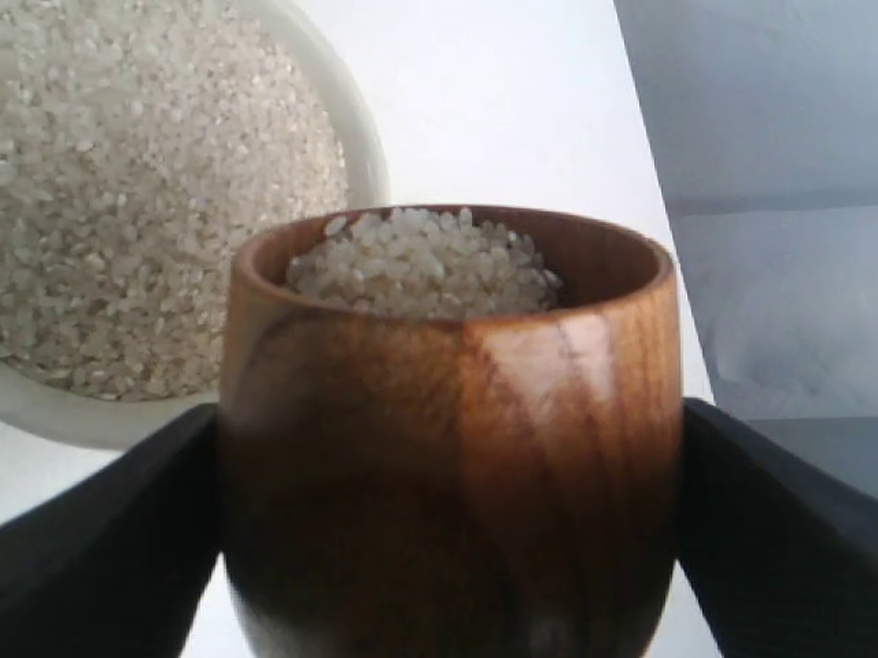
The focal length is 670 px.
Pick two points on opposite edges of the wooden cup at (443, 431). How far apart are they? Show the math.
Real span ≈ 6.5 cm
Edge pixels: (220, 431), (679, 431)
Apparent span = 679 - 220 = 459 px
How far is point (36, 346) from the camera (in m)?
0.162
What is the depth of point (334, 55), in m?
0.198
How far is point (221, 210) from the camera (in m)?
0.184
